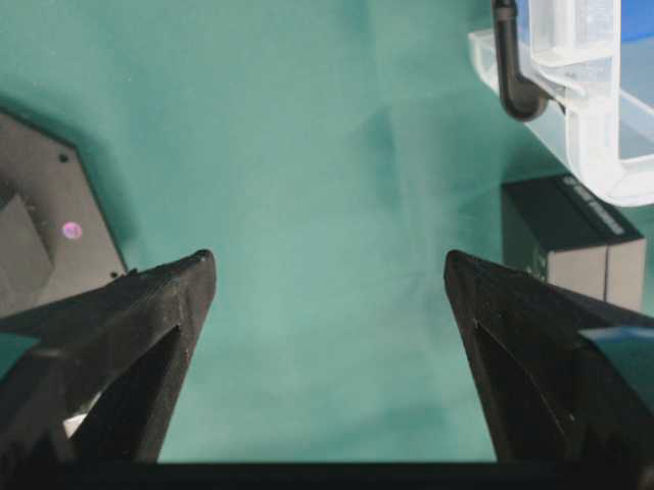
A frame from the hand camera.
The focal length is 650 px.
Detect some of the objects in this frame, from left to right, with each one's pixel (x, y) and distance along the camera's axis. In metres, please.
black box: [555, 230]; 0.355 m
clear plastic container: [595, 58]; 0.214 m

